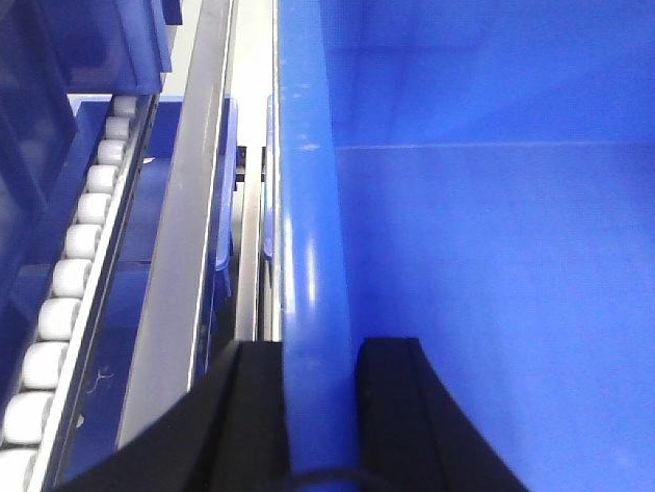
- From the camera, how far is the large bright-blue rectangular plastic bin at pixel (493, 257)? Answer in a sentence.
- In camera coordinates, the large bright-blue rectangular plastic bin at pixel (493, 257) has a depth of 11.8 inches.
- Estimate how far from the lens pixel (279, 263) is. Answer in a sentence.
- The camera's distance to pixel (279, 263) comes out to 4.8 inches.
- Estimate the camera's range to pixel (123, 40). Answer in a sentence.
- The z-distance from the camera to pixel (123, 40) is 18.9 inches.
